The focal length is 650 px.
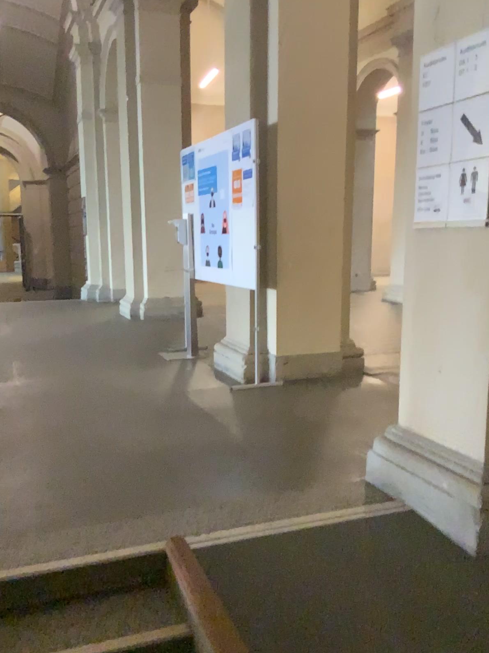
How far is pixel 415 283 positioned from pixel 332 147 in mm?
2522

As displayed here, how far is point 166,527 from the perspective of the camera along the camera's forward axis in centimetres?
254

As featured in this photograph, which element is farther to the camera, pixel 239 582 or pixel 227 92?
pixel 227 92

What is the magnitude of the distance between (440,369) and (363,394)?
210 cm

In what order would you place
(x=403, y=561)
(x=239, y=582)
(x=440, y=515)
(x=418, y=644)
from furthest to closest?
(x=440, y=515) > (x=403, y=561) > (x=239, y=582) > (x=418, y=644)

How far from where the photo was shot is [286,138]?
4810 millimetres

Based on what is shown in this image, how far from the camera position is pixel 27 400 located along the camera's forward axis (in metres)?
4.48

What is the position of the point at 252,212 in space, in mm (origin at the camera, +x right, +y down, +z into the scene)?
(58, -825, 4756)

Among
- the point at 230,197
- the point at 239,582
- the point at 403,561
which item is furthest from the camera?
the point at 230,197

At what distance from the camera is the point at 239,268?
15.9 ft

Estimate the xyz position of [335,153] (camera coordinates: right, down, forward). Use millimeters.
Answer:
(697, -1316, 5025)

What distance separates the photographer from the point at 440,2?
252cm

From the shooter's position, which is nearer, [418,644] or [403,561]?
[418,644]

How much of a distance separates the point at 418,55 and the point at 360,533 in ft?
6.22

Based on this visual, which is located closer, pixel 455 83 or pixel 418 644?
pixel 418 644

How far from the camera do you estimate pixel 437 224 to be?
8.57 ft

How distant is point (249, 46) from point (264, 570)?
12.7ft

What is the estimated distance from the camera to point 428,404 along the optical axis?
2.71 m

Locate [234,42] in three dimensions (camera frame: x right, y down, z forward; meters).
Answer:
(-0.08, -2.09, 4.88)

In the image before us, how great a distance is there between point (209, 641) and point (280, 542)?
26.2 inches

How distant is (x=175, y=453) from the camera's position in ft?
11.3

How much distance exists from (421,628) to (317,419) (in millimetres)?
2151

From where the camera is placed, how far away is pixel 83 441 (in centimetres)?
365
